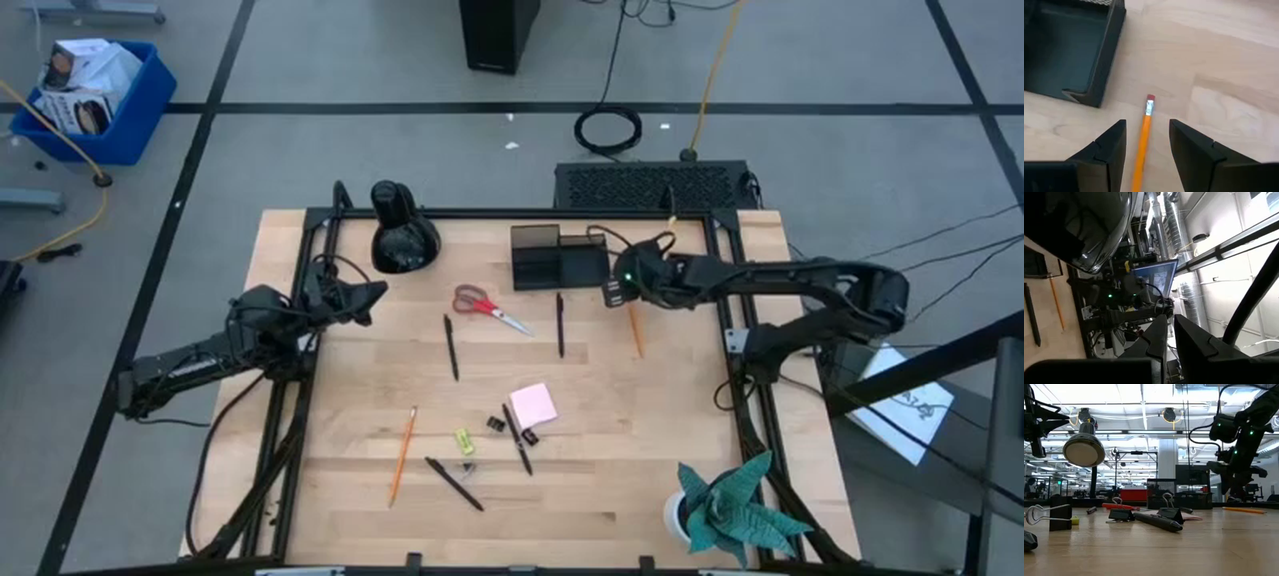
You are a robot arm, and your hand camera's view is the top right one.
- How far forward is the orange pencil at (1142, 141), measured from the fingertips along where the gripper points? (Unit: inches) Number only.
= 1.3
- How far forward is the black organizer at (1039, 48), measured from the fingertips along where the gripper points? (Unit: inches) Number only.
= 3.4
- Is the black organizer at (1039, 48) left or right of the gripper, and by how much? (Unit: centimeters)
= 10.4 to the left
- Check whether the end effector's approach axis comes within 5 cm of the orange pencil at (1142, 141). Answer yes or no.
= Yes
